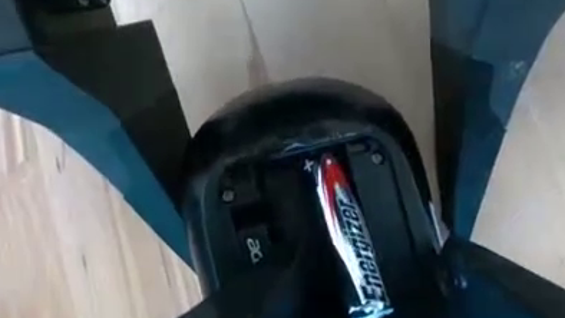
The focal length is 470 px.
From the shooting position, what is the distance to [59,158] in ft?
0.535

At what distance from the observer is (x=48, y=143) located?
0.166m

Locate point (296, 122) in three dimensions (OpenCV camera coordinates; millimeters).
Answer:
(3, -8, 99)

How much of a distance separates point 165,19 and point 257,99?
0.234ft

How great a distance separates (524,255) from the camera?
0.369 feet

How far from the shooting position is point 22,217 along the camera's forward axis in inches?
6.43

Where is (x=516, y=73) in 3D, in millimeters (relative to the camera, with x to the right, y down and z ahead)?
(48, -17, 90)

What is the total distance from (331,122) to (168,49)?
0.080m

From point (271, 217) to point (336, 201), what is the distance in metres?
0.014

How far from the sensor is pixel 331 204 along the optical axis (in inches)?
3.80

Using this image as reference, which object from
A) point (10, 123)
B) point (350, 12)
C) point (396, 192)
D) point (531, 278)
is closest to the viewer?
point (531, 278)

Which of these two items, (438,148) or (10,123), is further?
(10,123)

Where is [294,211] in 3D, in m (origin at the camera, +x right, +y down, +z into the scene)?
(0.003, 0.011, 0.098)

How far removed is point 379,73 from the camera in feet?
0.438

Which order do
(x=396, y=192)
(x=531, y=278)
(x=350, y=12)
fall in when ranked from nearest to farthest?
(x=531, y=278) < (x=396, y=192) < (x=350, y=12)

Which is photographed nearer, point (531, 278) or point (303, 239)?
point (531, 278)

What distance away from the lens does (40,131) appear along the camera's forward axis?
0.550 feet

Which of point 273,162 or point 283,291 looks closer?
point 283,291

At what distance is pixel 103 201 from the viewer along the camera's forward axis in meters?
0.154

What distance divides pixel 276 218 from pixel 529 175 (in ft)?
0.225

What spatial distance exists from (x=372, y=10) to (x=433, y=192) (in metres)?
0.057

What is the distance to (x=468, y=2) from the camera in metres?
0.088

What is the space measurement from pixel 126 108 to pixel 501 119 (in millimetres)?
78
